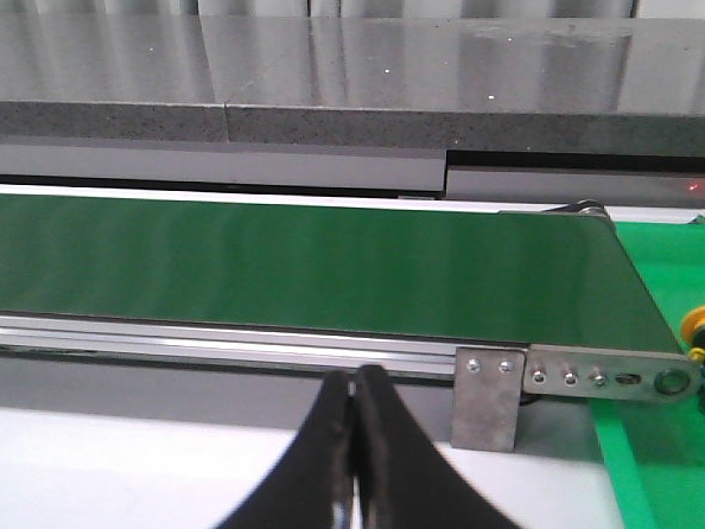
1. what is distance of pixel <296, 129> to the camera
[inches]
22.7 inches
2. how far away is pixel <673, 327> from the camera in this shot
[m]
0.417 metres
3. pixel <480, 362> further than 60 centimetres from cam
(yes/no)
No
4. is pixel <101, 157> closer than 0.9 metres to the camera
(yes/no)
Yes
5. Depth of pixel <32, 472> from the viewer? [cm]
31.7 centimetres
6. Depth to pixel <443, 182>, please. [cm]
60.7 centimetres
